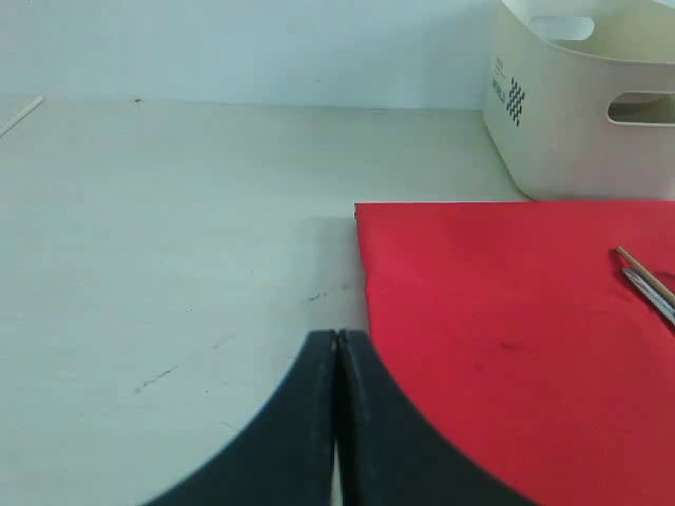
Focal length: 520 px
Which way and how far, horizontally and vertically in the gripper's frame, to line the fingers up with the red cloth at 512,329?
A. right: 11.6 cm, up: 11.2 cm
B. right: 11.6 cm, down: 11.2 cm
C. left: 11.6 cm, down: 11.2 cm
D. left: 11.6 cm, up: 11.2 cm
B.
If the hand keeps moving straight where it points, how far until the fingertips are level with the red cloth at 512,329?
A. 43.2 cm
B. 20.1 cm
B.
